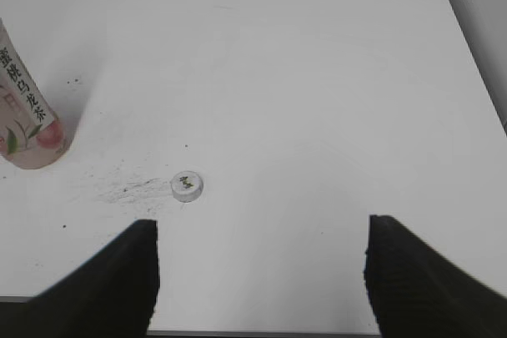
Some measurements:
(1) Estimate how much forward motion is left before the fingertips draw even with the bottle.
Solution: about 26.8 cm
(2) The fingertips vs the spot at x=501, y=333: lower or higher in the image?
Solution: higher
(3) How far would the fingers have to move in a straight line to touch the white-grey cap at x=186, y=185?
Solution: about 28.0 cm
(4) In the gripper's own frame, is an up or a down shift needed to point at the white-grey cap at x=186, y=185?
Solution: down
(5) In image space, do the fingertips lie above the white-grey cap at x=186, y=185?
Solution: no
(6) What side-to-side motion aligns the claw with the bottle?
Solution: 21.3 cm left
